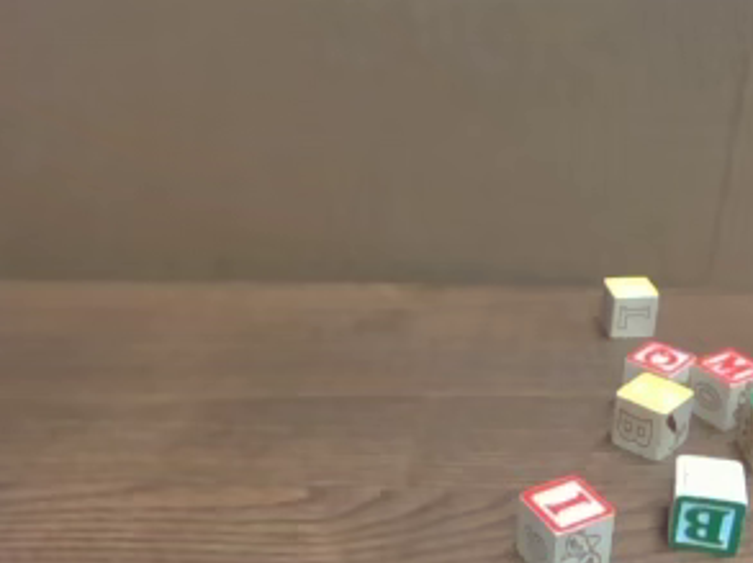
Question: Nudging the green-print cube at (710, 487) so it sits nearer the image's vertical centre line means moving it which way, right or left?
Answer: Left

Question: With y measured upward from the image's bottom edge, which of the green-print cube at (710, 487) or the yellow-topped cube at (654, 399) comes first when sorting by y descending?
Answer: The yellow-topped cube

Question: Hooking the yellow-topped cube at (654, 399) and towing it leftward across the picture would take it which way, toward the centre or away from the centre?
Answer: Toward the centre

